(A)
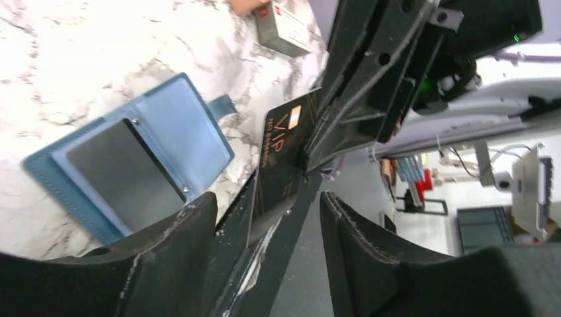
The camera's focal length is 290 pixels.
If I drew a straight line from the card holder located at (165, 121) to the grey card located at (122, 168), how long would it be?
5.8 centimetres
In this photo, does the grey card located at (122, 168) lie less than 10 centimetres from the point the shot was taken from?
no
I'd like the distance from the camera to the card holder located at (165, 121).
24.8 centimetres
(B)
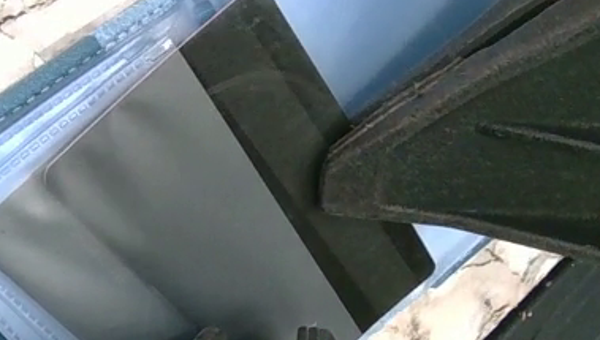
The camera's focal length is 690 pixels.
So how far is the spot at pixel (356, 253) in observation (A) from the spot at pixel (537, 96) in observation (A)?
43.1 centimetres
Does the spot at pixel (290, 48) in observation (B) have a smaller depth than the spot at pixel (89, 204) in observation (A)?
yes
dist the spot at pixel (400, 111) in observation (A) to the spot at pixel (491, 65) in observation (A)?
20.2 centimetres
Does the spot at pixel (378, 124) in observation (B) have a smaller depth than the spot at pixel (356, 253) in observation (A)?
no
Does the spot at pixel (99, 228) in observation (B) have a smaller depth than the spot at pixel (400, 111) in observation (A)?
yes
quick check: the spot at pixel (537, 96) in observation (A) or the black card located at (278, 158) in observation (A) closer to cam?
the black card located at (278, 158) in observation (A)
